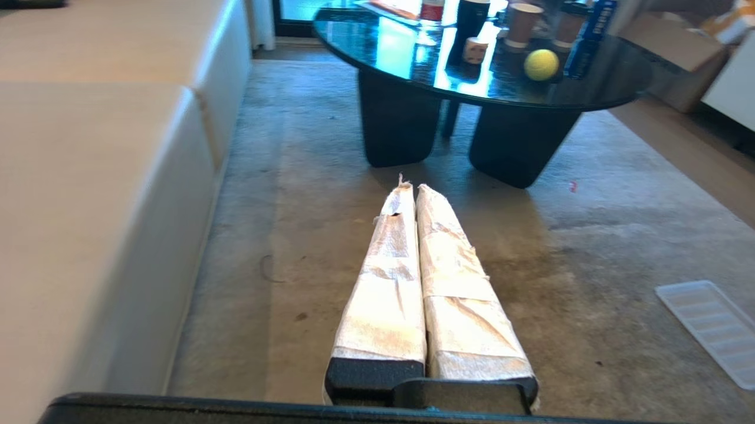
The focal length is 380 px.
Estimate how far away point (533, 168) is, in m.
1.230
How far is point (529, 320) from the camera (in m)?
0.921
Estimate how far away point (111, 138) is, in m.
0.574
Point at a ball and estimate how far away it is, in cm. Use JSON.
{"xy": [542, 63], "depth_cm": 83.5}
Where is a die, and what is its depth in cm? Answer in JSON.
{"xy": [475, 50], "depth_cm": 89.5}
